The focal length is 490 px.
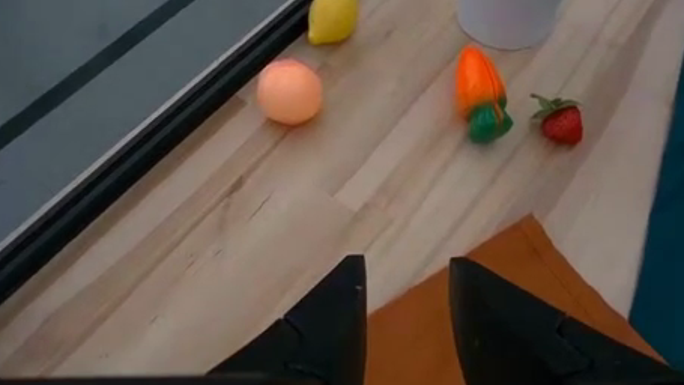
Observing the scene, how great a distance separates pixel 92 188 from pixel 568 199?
0.370 meters

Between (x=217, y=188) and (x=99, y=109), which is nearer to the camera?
(x=217, y=188)

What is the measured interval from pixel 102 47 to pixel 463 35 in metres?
1.496

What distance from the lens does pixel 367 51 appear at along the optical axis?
17.91 inches

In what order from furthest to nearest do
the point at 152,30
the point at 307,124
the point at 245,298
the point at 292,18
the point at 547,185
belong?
the point at 152,30 → the point at 292,18 → the point at 307,124 → the point at 547,185 → the point at 245,298

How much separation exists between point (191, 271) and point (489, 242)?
220mm

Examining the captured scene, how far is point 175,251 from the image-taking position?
0.367 m

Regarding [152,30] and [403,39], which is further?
[152,30]

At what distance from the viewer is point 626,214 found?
1.209ft

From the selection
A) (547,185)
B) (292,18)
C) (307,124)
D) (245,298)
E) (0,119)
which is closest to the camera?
(245,298)

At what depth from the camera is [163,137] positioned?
1.306ft

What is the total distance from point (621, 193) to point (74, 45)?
1727 mm

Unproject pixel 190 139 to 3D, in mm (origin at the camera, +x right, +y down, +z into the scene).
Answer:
(-126, -44, 414)

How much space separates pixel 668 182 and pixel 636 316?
0.120 m

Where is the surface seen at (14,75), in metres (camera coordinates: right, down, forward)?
(-1.025, -0.365, 1.569)

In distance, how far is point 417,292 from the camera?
341 millimetres

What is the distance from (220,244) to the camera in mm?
368

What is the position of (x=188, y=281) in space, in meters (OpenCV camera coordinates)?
(-0.110, 0.065, 0.356)

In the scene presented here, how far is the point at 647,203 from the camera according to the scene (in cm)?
37.2

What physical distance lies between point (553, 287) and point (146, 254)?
0.974 ft

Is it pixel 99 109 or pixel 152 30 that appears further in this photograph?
pixel 152 30

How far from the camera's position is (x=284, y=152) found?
40.5 centimetres

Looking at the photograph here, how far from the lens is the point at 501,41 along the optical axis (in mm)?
445
